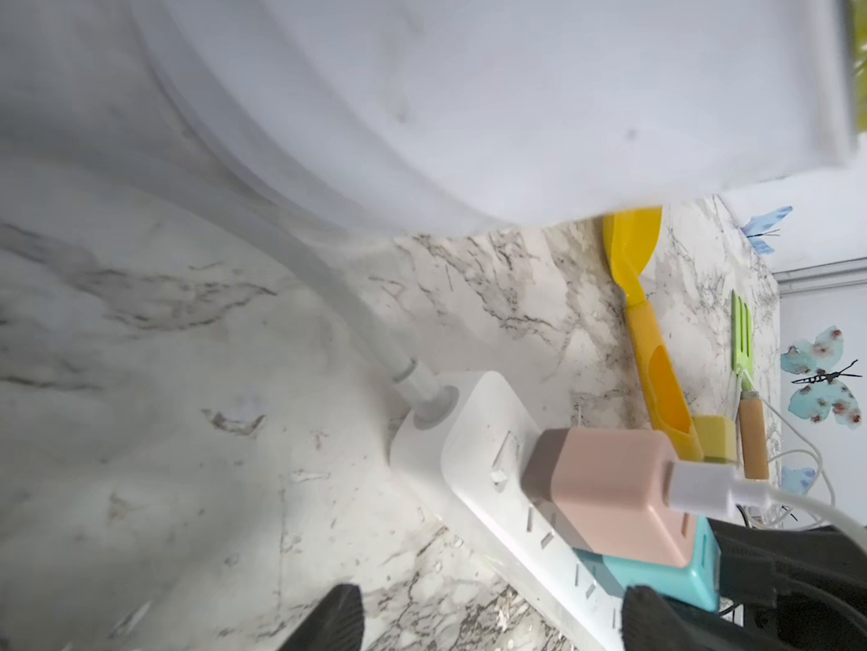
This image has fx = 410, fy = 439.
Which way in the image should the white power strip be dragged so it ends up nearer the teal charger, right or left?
Right.
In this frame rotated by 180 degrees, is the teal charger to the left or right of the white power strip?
Left.
